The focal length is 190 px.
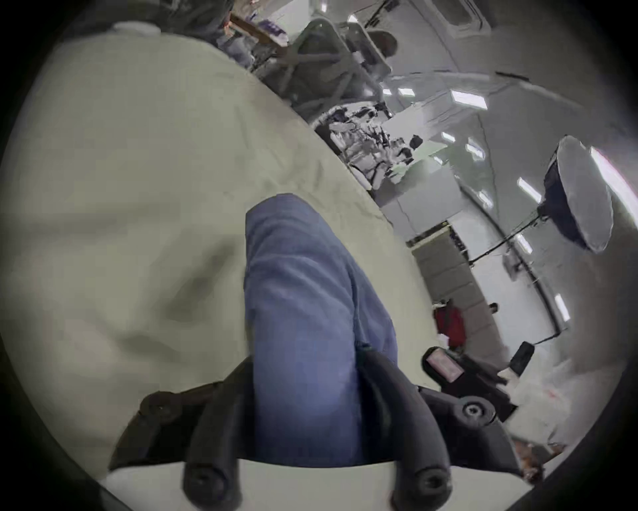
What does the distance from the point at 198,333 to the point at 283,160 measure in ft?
1.073

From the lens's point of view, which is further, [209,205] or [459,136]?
[459,136]

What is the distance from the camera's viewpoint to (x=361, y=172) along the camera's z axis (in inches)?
115.52

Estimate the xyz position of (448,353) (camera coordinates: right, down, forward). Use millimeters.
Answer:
(136, 103, 152)

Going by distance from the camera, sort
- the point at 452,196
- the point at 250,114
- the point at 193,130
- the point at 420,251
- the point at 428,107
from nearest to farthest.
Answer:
the point at 193,130
the point at 250,114
the point at 420,251
the point at 452,196
the point at 428,107

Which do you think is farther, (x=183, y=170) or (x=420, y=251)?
(x=420, y=251)

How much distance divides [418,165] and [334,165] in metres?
3.438

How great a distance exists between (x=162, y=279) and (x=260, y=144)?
0.288m

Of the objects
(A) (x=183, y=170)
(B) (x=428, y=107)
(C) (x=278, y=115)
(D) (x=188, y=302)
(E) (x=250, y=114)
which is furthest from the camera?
(B) (x=428, y=107)

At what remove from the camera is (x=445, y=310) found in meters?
0.906

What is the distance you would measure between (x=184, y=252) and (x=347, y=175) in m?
0.829

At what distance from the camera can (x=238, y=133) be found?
9.65 inches

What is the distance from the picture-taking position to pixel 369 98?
0.727 meters

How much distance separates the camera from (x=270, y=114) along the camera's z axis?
1.428 feet

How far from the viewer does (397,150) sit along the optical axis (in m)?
2.516

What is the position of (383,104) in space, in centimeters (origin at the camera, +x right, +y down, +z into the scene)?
(120.7, -286.9, 269.7)

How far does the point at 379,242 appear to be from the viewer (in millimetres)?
615

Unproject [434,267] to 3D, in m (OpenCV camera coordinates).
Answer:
(0.839, 0.084, 1.219)

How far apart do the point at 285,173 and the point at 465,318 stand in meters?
1.224

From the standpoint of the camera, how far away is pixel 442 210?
305.2 centimetres

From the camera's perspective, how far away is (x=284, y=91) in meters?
0.718

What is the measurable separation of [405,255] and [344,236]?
0.824 m

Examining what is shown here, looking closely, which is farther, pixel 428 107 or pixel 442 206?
pixel 428 107
